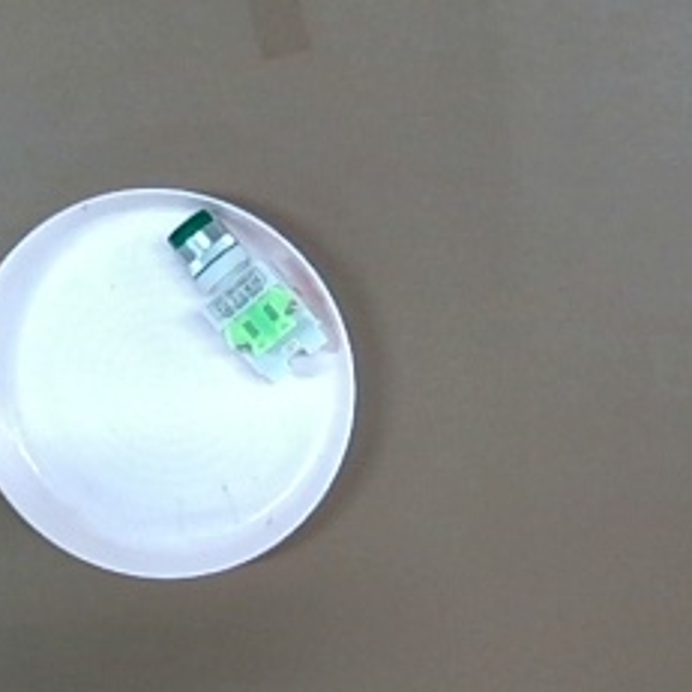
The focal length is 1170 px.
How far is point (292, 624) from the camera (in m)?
0.576
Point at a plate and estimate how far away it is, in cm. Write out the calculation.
Pixel: (154, 456)
Edge pixels: (160, 190), (160, 576)
Apparent size = 576 − 190 = 386 px
Actual size ≈ 18.4 cm
Distance from the camera = focal length × actual size ÷ apparent size = 1170 × 18.4 ÷ 386 = 55.8 cm
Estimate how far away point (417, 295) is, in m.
0.549
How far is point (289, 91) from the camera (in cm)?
53.8
